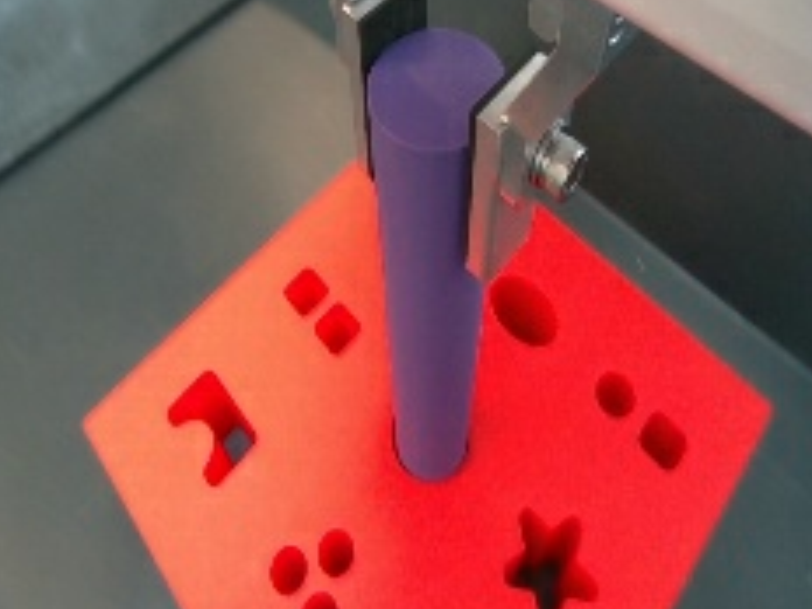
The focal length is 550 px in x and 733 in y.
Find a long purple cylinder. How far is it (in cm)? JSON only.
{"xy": [425, 89], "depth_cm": 12.3}
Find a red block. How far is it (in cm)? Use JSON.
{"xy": [334, 593], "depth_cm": 21.9}
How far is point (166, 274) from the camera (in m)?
0.348
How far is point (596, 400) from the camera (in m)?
0.252
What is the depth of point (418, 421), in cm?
20.1
